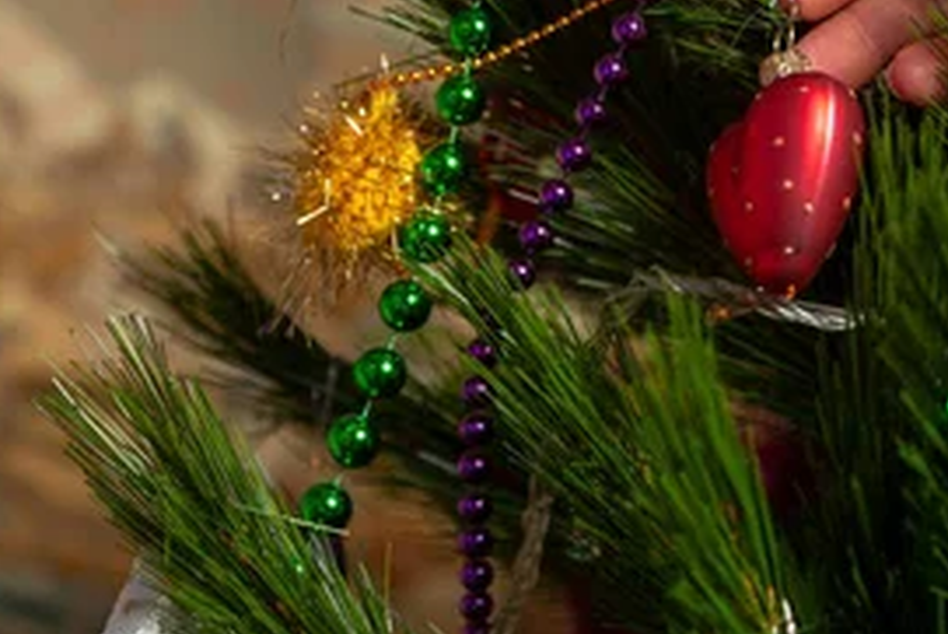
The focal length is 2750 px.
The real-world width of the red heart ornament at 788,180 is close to 3.6 cm.
